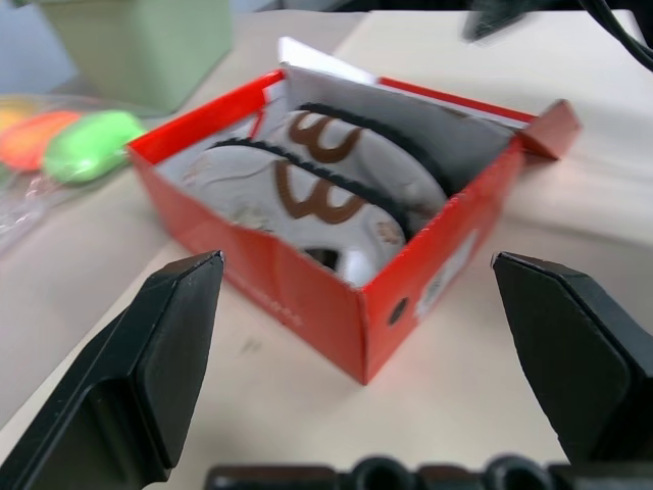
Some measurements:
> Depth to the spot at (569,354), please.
7.2 centimetres
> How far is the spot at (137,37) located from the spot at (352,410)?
41.3 centimetres
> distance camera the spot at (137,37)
40.5 centimetres
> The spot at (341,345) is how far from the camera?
19.8 centimetres
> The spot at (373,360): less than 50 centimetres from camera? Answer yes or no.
Yes
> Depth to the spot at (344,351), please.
20.2 centimetres
